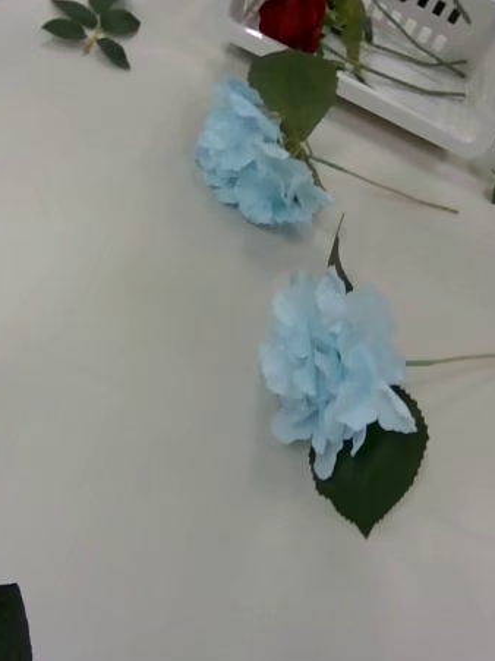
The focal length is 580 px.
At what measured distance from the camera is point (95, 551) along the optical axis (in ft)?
1.12

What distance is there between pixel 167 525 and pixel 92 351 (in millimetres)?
132

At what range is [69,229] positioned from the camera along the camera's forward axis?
46.5 cm

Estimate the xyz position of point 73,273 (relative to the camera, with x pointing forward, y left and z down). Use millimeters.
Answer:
(444, 131, -44)

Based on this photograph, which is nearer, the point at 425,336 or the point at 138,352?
the point at 138,352

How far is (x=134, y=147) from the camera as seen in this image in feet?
1.77

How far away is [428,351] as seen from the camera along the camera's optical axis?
1.672 feet

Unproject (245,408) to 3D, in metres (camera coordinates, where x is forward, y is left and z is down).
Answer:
(0.424, 0.001, 0.057)

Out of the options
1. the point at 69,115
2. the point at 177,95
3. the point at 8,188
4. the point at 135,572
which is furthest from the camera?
the point at 177,95

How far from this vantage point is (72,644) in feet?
1.03

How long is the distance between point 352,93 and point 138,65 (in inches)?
9.53

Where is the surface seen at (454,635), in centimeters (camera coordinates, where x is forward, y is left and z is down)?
(37.5, -13.7, 20.3)

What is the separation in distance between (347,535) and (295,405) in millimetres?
96

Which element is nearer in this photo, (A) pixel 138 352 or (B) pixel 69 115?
(A) pixel 138 352

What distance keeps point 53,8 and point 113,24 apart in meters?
0.07

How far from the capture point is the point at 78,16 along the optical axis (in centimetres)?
61.8

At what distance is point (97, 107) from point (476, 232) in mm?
425

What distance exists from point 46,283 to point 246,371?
0.16 meters

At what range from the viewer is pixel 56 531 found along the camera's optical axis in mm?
343

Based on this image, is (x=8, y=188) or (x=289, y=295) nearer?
(x=289, y=295)

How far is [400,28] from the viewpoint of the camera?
0.81 metres

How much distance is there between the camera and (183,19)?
68.9 centimetres

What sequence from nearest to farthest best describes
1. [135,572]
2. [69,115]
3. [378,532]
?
[135,572]
[378,532]
[69,115]
